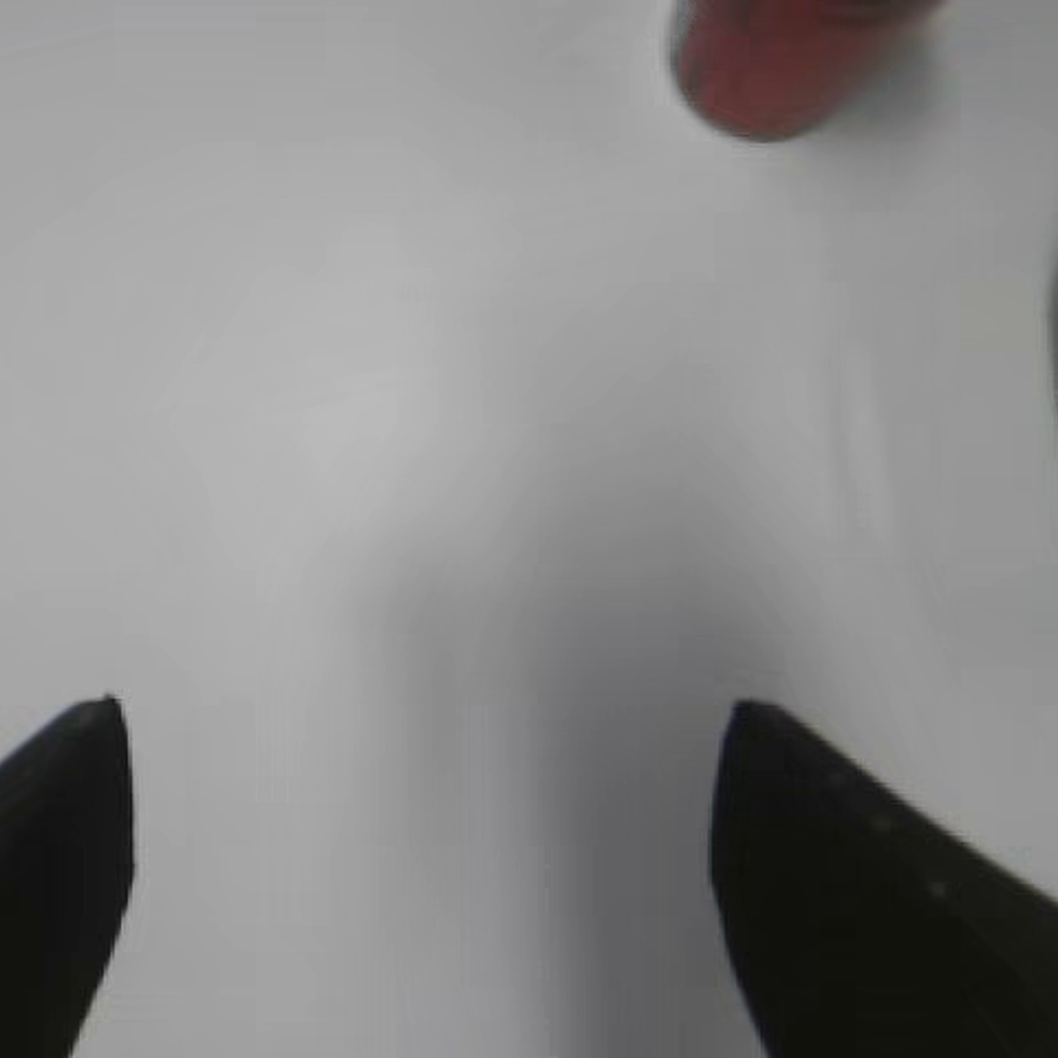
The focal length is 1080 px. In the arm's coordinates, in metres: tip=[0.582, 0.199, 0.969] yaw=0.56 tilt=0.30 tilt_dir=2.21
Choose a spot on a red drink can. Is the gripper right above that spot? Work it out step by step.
Red drink can: pixel (765, 67)
Spot straight below the gripper: (428, 563)
Error right in the picture: about 0.081 m
Error up in the picture: about 0.129 m
Picture right, in the arm's axes = (cos(yaw), sin(yaw)) = (cos(0.56), sin(0.56)) = (0.847, 0.531)
Picture up, in the arm's axes = (-sin(yaw), cos(yaw)) = (-0.531, 0.847)
Move = error right * picture right + error up * picture up = 0.081 * (0.847, 0.531) + 0.129 * (-0.531, 0.847) = (0.000, 0.152) m
Goal = tip + move = (0.582, 0.199) + (0.000, 0.152) = (0.582, 0.351) m
Distance to move = sqrt(0.000^2 + 0.152^2) = 0.152 m
Lined up (within 0.02 m)? 0.152 >= 0.02, so no
